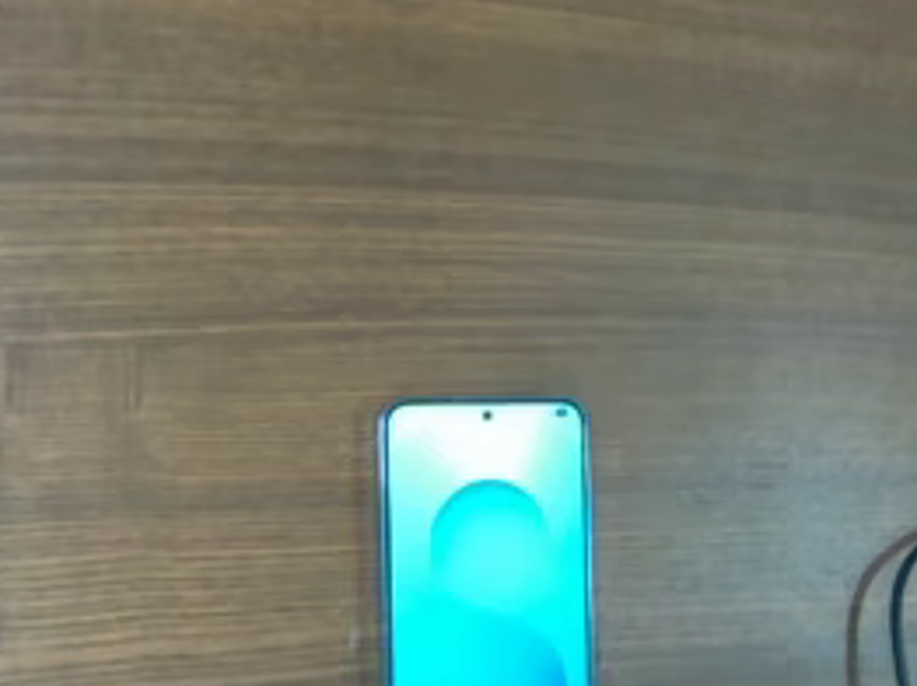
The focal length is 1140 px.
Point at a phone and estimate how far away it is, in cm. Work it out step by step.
Location: (488, 456)
Endpoints: (386, 634), (589, 630)
Apparent span = sqrt((589 - 386)**2 + (634 - 630)**2) = 203 px
Real span ~ 6.8 cm
Distance = focal length * real span / apparent span = 1140 * 6.8 / 203 = 38.2 cm
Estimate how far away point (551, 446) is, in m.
0.373
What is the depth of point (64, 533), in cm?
33.1
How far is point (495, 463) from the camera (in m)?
0.367
